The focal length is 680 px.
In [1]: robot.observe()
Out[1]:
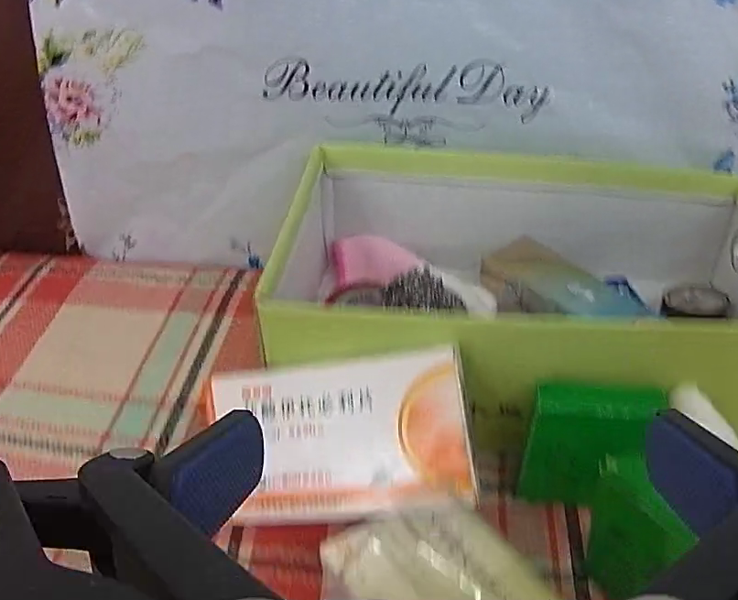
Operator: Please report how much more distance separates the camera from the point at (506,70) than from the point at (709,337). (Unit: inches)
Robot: 4.2
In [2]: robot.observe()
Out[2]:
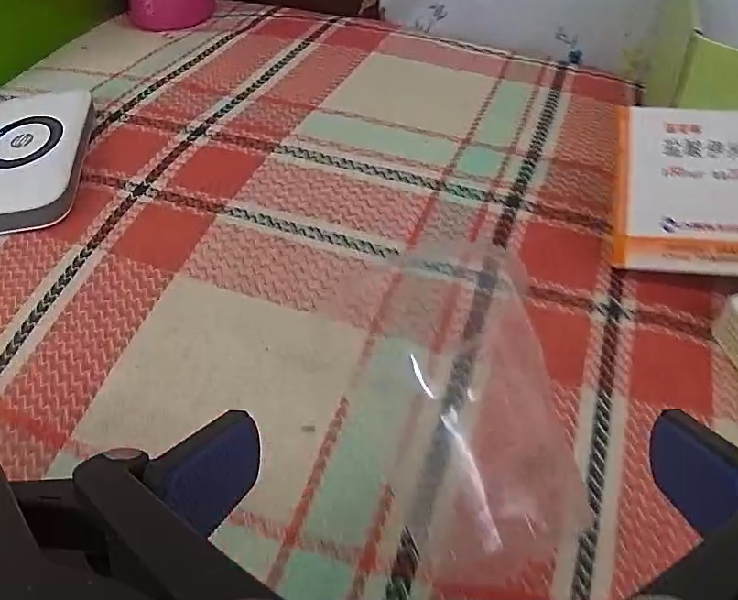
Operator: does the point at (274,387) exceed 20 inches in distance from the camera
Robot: no
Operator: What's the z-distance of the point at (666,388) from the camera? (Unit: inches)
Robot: 8.8
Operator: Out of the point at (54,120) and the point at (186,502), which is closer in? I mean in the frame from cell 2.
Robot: point at (186,502)
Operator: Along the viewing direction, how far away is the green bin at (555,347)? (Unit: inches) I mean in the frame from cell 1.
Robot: 11.1
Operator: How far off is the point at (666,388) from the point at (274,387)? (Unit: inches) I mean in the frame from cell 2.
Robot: 5.4
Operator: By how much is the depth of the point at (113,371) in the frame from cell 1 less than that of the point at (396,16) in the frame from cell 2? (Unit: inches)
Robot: 2.4
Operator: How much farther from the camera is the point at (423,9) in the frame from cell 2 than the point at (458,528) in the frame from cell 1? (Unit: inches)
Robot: 6.0
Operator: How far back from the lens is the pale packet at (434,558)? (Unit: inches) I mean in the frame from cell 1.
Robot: 10.5
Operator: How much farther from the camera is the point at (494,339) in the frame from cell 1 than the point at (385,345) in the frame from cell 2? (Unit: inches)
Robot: 1.8
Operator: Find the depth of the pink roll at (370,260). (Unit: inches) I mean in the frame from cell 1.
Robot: 17.0
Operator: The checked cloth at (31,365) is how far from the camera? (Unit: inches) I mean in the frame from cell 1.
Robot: 14.8
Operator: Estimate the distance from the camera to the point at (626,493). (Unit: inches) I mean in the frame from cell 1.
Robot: 9.4
